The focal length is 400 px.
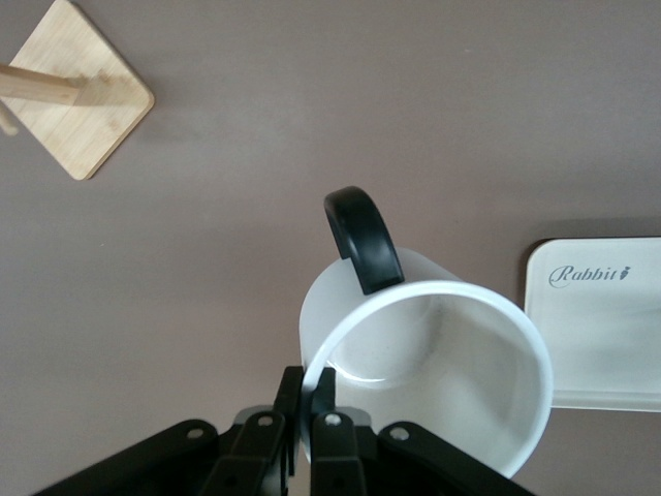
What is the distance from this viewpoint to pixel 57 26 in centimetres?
48.6

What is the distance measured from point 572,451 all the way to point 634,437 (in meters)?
0.076

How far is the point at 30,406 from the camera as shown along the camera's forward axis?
2.145ft

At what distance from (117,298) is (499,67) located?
0.582m

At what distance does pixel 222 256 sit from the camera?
1.763 feet

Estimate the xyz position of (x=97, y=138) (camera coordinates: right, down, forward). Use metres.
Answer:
(-0.305, -0.147, 0.513)

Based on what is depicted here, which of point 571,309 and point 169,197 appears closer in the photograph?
point 571,309

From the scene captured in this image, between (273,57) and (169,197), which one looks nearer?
(273,57)

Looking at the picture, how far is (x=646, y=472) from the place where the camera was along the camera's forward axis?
52.2 cm

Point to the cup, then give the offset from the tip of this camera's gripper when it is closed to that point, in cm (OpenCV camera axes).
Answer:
(434,362), offset (6.6, -0.2, 5.7)

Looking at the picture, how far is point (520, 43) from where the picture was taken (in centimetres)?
42.5

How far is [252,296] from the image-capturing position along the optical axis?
0.545 m

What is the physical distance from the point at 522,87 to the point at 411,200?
17.0 centimetres

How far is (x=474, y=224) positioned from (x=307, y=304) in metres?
0.340

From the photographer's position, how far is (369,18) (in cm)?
44.1

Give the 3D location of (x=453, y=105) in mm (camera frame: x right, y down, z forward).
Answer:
(135, -165, 450)

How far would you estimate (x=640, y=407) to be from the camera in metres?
0.496

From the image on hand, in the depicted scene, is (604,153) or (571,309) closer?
(604,153)
